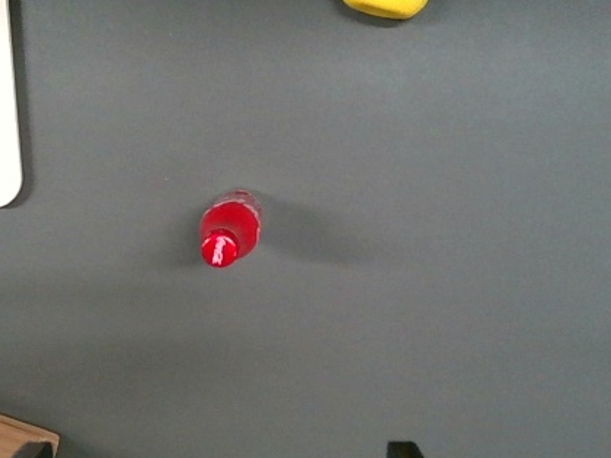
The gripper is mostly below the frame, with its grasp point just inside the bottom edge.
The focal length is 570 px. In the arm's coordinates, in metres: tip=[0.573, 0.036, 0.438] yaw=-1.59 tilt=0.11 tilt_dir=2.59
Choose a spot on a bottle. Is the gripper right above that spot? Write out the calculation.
Bottle: at (229, 231)
Spot straight below the gripper: (266, 213)
Offset right in the picture ≈ -0.022 m
Offset up in the picture ≈ 0.012 m, after correcting for the viewing angle (in raw pixels, the point is below the landing spot)
Picture right, in the arm's axes = (cos(yaw), sin(yaw)) = (cos(-1.59), sin(-1.59)) = (-0.019, -1.000)
Picture up, in the arm's axes = (-sin(yaw), cos(yaw)) = (1.000, -0.019)
Move = offset right * picture right + offset up * picture up = -0.022 * (-0.019, -1.000) + 0.012 * (1.000, -0.019) = (0.012, 0.022) m
Goal = tip + move = (0.573, 0.036) + (0.012, 0.022) = (0.585, 0.058) m
Distance to move = sqrt(0.012^2 + 0.022^2) = 0.025 m
Lined up (within 0.02 m)? 0.025 >= 0.02, so no
